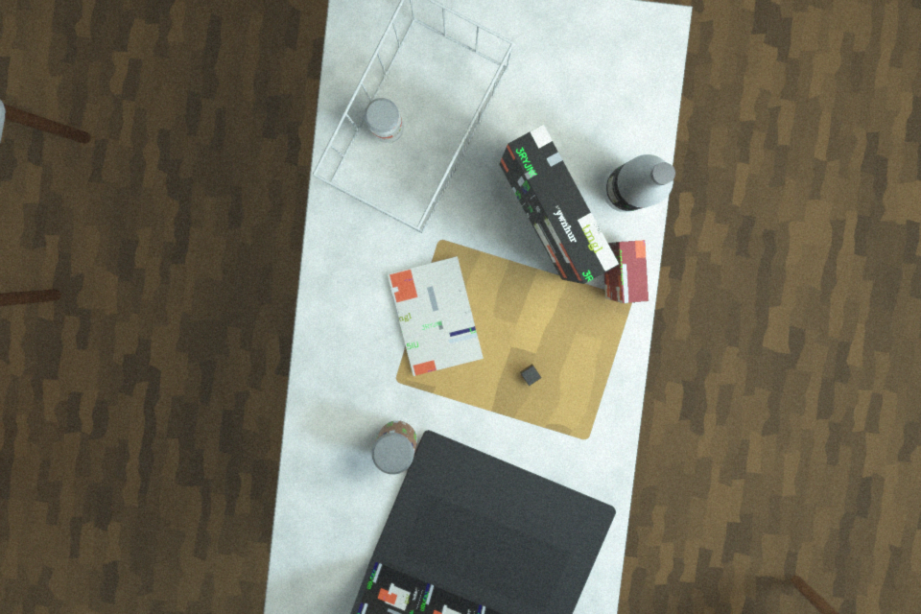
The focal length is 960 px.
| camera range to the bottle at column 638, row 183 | 1.37 meters. |
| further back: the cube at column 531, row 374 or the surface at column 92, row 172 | The surface at column 92, row 172. |
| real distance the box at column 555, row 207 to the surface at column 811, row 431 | 1.30 meters. |
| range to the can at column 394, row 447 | 1.49 meters. |
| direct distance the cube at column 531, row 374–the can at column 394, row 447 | 0.26 meters. |
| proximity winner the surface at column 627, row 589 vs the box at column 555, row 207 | The box at column 555, row 207. |
